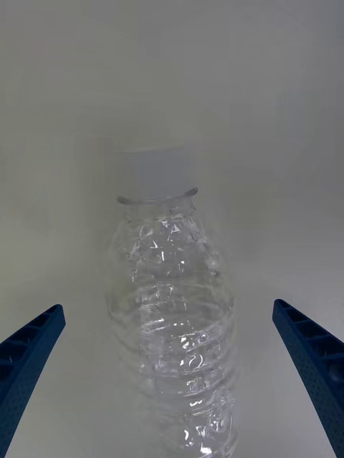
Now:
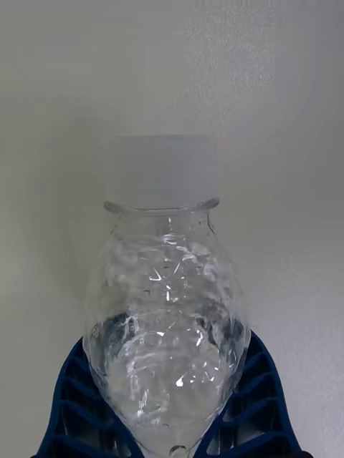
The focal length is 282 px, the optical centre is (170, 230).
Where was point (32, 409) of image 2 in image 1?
[87, 363]
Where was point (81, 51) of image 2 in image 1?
[119, 81]
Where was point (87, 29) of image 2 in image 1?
[124, 64]
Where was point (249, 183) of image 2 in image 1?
[257, 178]
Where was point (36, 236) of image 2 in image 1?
[89, 225]
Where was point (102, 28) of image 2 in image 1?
[135, 62]
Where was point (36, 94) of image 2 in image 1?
[86, 116]
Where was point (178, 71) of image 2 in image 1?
[195, 91]
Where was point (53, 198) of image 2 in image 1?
[101, 195]
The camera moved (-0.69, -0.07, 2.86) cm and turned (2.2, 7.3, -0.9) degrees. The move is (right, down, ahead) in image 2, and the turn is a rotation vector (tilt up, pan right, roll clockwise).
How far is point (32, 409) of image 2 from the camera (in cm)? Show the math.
Match in image 1: (87, 363)
Lens distortion: small
With the camera's turn undone = (87, 363) rotated by (-2.2, -7.3, 0.9) degrees = (42, 382)
Parallax in y = 382 - 409 = -27 px
Pixels from centre = 382 - 230 = 152 px
Depth = (focal length * move down - pixels from centre * move ahead) / parallax = (282 * (-0.07) - 152 * 2.86) / (-27) = (-19.74 - 434.72) / (-27) = -454.46 / (-27) = 16.8 cm
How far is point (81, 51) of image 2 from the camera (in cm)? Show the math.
Match in image 1: (119, 81)
Lens distortion: small
With the camera's turn undone = (119, 81) rotated by (-2.2, -7.3, 0.9) degrees = (85, 89)
Parallax in y = 89 - 51 = 38 px
Pixels from centre = 89 - 230 = -141 px
Depth = (focal length * move down - pixels from centre * move ahead) / parallax = (282 * (-0.07) - (-141) * 2.86) / 38 = (-19.74 - (-403.26)) / 38 = 383.52 / 38 = 10.1 cm
